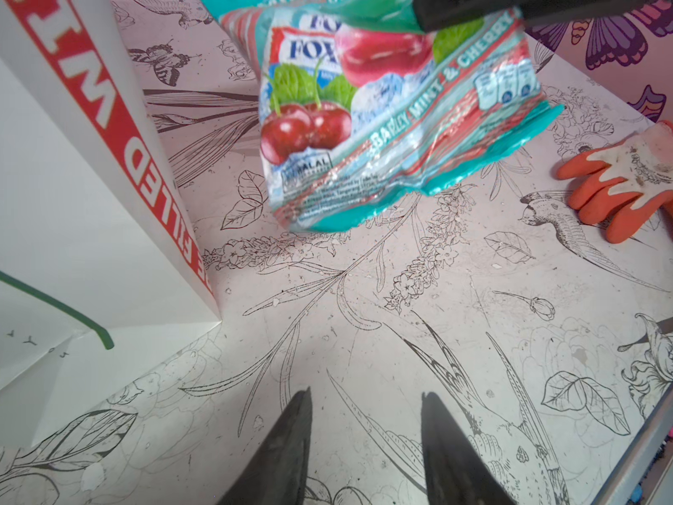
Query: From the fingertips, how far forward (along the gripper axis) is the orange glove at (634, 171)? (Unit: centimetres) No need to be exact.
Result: 27 centimetres.
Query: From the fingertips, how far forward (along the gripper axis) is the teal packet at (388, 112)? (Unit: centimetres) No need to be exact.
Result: 5 centimetres.
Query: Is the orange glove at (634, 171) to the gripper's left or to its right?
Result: Right.
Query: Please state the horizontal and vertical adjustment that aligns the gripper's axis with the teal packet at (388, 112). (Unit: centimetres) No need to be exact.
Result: Right 1 centimetre and up 8 centimetres.
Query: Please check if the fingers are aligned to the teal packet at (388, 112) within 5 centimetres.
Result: No.
